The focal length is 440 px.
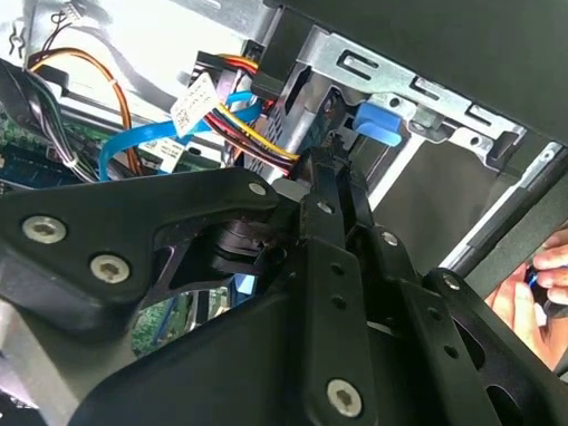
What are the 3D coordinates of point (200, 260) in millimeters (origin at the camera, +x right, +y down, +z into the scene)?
(-21, 12, 112)

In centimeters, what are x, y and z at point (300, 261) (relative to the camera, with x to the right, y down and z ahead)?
(0.4, 1.0, 9.1)

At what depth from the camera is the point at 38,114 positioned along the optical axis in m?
0.213

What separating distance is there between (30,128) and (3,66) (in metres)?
0.057

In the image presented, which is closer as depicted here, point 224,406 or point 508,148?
point 224,406

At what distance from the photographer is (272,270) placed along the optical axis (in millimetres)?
115

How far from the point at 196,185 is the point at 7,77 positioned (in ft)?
0.384

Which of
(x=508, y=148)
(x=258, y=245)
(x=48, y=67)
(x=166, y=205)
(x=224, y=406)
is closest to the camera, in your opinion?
(x=224, y=406)

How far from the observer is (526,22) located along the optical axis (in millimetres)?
119

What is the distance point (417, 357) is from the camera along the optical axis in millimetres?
81

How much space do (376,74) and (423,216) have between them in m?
0.123

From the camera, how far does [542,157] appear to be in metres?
0.154

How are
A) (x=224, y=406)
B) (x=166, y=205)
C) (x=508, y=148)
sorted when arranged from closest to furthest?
(x=224, y=406) < (x=166, y=205) < (x=508, y=148)

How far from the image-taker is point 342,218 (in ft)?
0.381

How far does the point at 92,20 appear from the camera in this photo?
0.886ft

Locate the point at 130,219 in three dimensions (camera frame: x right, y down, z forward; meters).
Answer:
(-0.028, 0.001, 0.082)

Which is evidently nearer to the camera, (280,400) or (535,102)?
(280,400)

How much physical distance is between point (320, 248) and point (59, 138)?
0.182 meters

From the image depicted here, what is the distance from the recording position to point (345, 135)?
0.524 ft

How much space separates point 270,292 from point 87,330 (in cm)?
3.4

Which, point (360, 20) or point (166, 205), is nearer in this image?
point (166, 205)

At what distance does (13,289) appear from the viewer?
0.068 m

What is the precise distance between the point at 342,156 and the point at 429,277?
55mm
